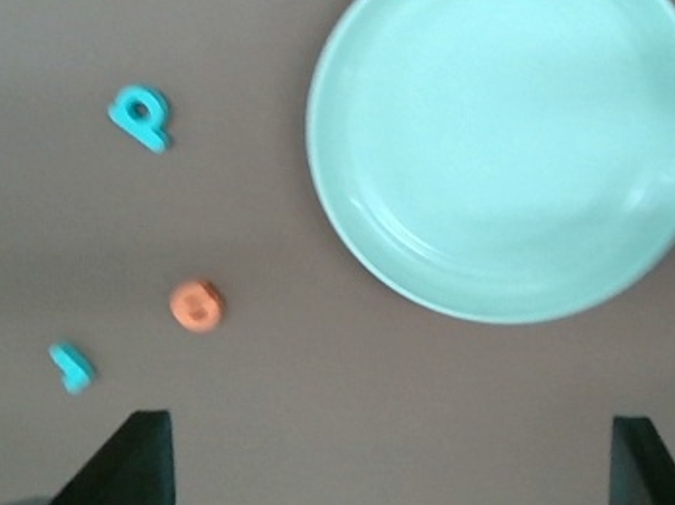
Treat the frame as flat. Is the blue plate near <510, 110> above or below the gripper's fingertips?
above
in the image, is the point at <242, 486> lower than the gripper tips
yes
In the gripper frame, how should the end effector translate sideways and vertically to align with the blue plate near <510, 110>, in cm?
right 4.5 and up 6.0
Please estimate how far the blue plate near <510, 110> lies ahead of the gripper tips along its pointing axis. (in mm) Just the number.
229
